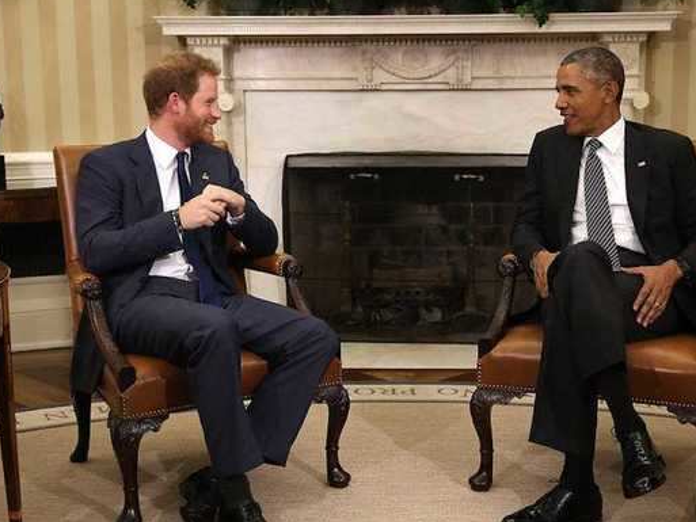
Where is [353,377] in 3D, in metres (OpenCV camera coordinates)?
(0.03, 0.53, 4.96)

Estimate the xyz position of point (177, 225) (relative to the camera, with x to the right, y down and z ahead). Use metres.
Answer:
(-0.51, -0.11, 3.29)

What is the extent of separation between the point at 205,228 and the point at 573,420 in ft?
4.23

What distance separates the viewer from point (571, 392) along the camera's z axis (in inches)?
124

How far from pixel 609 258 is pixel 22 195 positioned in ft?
9.41

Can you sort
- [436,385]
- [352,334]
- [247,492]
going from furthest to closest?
[352,334] → [436,385] → [247,492]

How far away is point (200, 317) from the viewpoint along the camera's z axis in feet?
10.4

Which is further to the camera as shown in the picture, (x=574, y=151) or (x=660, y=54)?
(x=660, y=54)

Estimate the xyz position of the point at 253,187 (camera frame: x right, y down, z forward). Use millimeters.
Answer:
(-498, -385, 5753)

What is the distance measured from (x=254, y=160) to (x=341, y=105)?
0.54 m

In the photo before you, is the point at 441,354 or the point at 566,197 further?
the point at 441,354

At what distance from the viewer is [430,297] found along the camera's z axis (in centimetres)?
559

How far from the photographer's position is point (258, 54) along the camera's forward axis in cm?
562

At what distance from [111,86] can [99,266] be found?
2.64 metres

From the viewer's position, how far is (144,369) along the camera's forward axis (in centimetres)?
320

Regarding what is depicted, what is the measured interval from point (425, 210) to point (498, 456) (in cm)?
193

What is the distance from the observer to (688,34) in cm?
553

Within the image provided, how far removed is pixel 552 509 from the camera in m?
3.18

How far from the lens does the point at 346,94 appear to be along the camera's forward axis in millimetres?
5651

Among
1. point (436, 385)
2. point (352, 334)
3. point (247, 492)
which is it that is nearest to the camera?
point (247, 492)

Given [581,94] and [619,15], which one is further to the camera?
[619,15]

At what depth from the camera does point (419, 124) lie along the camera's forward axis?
18.6 ft

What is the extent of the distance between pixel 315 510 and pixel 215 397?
555mm
